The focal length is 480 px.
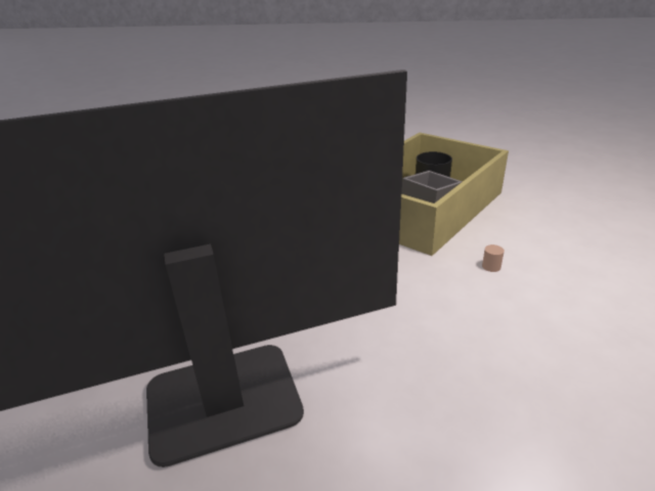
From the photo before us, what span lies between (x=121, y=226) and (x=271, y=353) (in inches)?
14.06

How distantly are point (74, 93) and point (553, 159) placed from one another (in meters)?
2.242

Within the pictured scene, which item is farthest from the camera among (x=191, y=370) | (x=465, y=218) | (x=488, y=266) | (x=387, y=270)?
(x=465, y=218)

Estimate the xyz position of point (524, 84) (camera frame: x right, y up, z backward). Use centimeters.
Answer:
(91.4, 74.8, -220.5)

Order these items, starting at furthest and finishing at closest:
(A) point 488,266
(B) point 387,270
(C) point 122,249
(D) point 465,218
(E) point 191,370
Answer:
(D) point 465,218 > (A) point 488,266 > (E) point 191,370 > (B) point 387,270 > (C) point 122,249

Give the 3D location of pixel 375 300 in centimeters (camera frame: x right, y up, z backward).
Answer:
(7.2, -8.3, -72.3)

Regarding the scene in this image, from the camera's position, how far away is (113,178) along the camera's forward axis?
0.505 meters

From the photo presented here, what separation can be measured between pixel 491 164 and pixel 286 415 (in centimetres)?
78.5

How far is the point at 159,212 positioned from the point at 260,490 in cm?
37.1

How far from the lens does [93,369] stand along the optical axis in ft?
2.021

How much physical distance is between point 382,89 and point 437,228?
507 millimetres

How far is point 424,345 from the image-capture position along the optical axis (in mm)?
810

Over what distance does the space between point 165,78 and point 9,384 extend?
7.722 ft

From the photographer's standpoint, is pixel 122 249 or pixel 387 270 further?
pixel 387 270

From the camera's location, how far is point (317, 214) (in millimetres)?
612

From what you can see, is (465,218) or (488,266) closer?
(488,266)

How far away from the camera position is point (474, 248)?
3.469 ft

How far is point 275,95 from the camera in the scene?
1.702 ft

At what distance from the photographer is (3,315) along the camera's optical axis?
0.539 meters

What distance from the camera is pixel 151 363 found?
2.107ft

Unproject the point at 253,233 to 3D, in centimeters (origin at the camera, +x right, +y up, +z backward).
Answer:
(-9.3, 1.5, -59.5)

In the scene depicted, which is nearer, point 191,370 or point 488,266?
point 191,370

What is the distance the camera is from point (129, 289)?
0.576 meters
